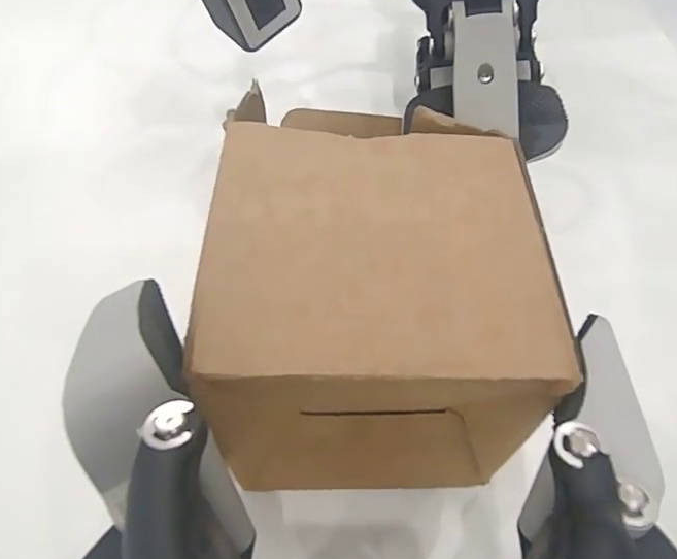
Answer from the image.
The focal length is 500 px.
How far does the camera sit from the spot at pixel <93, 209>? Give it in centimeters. I'd estimate 22.9 cm.
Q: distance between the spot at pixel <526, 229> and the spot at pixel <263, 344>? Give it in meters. Around 0.067 m, point to point.
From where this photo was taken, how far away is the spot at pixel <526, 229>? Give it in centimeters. The depth is 11.5 cm.
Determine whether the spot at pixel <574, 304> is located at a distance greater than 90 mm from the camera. yes
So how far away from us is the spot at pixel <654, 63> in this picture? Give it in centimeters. The depth is 34.4 cm.
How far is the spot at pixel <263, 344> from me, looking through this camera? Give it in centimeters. Approximately 9.6 cm.
